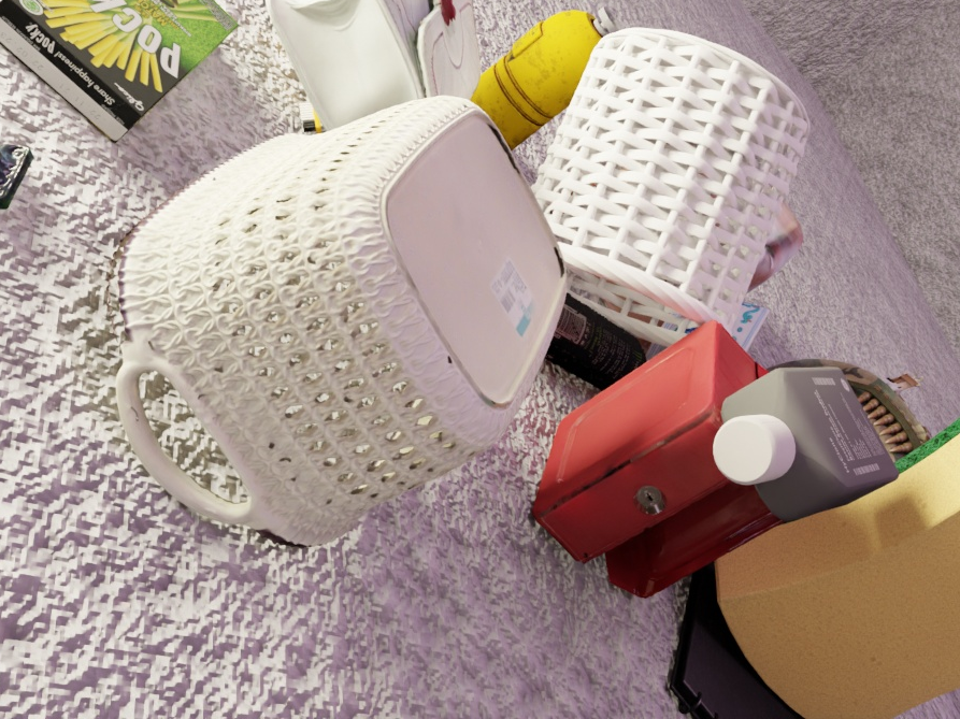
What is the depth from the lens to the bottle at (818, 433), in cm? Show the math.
Edge pixels: (772, 370), (840, 506)
Actual span across the view ~ 9.0 cm
Span in the image = sqrt((840 - 772)**2 + (506 - 370)**2) = 152 px
Focal length ~ 990 px
Depth = focal length * actual span / span in the image = 990 * 9.0 / 152 = 58.6 cm
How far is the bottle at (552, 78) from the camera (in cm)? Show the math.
Edge pixels: (490, 118), (610, 16)
Actual span across the view ~ 13.8 cm
Span in the image = sqrt((610 - 490)**2 + (118 - 16)**2) = 157 px
Depth = focal length * actual span / span in the image = 990 * 13.8 / 157 = 87.0 cm
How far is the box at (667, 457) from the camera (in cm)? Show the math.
Edge pixels: (537, 522), (766, 371)
Actual span across the view ~ 18.8 cm
Span in the image = sqrt((766 - 537)**2 + (522 - 371)**2) = 274 px
Depth = focal length * actual span / span in the image = 990 * 18.8 / 274 = 67.9 cm
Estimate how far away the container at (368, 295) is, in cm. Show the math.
Edge pixels: (119, 295), (566, 295)
Actual span across the view ~ 23.2 cm
Span in the image = 566 - 119 = 447 px
Depth = focal length * actual span / span in the image = 990 * 23.2 / 447 = 51.4 cm
